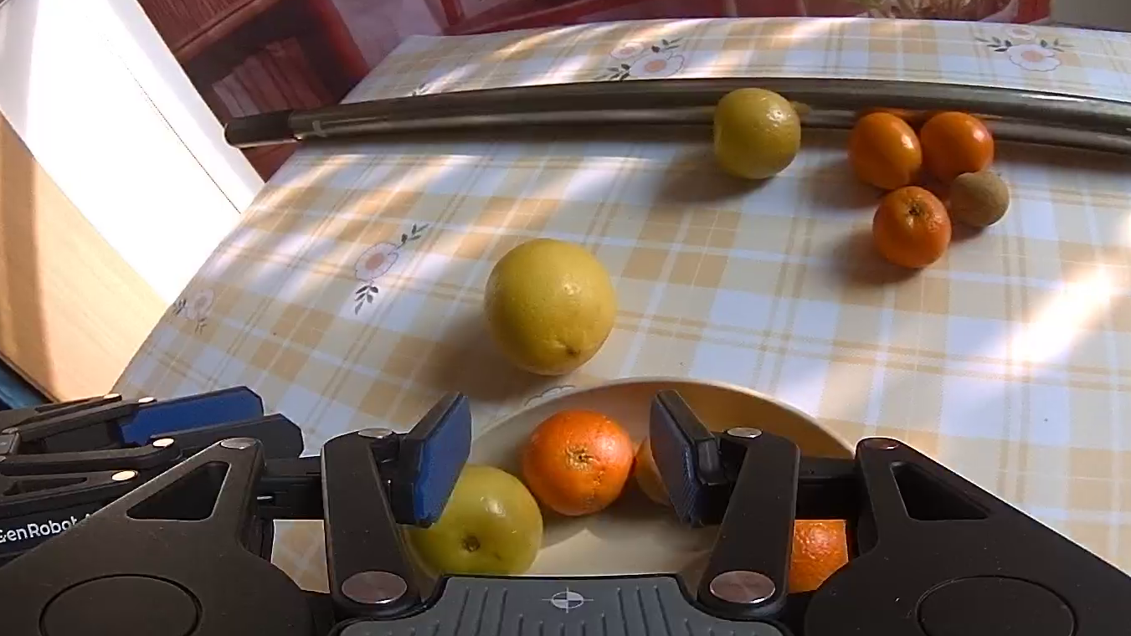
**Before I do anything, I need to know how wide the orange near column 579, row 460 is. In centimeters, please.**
To fit around the orange near column 579, row 460, the fingers should spread 4.0 cm.

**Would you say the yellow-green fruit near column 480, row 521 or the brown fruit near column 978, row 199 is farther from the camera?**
When the yellow-green fruit near column 480, row 521 and the brown fruit near column 978, row 199 are compared by camera distance, the farther is the brown fruit.

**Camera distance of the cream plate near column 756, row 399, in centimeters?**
The range from the camera to the cream plate near column 756, row 399 is 20.7 cm.

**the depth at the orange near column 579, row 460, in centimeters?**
From the viewpoint of this photo, the orange near column 579, row 460 is 20.8 cm away.

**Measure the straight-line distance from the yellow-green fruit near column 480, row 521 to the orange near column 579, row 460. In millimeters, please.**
The orange near column 579, row 460 lies at a distance from the yellow-green fruit near column 480, row 521 of about 40 mm.

